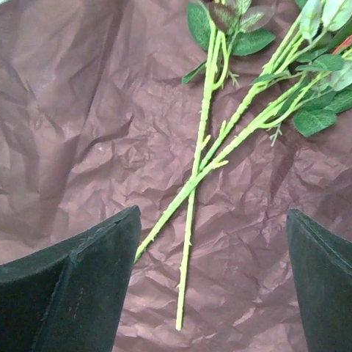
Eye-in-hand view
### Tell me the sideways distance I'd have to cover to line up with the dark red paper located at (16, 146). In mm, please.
184 millimetres left to line up with the dark red paper located at (16, 146).

